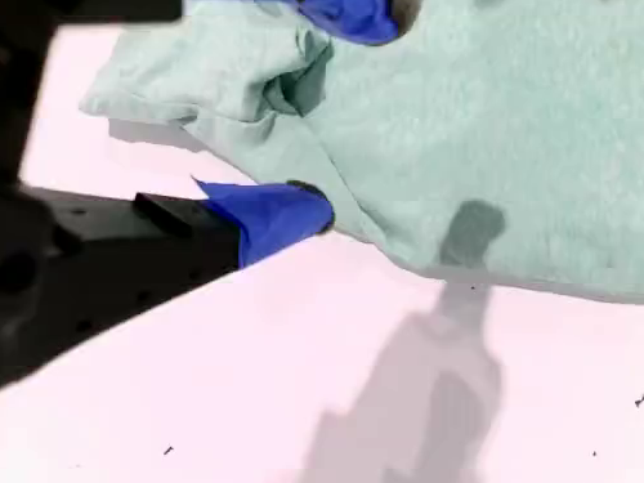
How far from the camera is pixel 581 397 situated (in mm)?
138

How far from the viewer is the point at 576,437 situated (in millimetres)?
138

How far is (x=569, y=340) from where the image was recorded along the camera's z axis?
0.142 metres

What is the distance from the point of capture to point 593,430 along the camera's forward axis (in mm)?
136

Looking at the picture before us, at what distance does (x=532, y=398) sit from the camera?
0.146m

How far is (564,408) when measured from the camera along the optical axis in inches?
5.54

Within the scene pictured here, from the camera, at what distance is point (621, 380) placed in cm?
13.3
